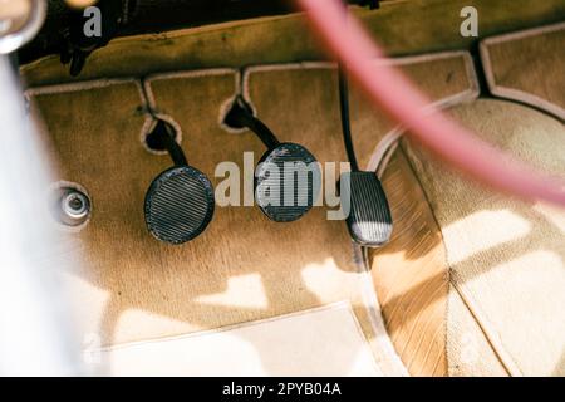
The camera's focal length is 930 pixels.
The range from the camera to the ribbed rubber pedal pad seen at <367, 209> is 94.0 cm.
The camera is separated from the metal grommet seen at <70, 205> by 96.5 cm.
Judging by eye, the surface at <214, 233> is 98.4 cm from the camera.
From where the picture was taken, the surface at <502, 320> is about 92.0 cm away.
The surface at <490, 28> is at a depth of 109.5 cm.
The surface at <58, 93> sits 98.1 cm from the camera.
A string stretched from the surface at <502, 320> to the metal grommet seen at <70, 205> would measure 45.5 cm.
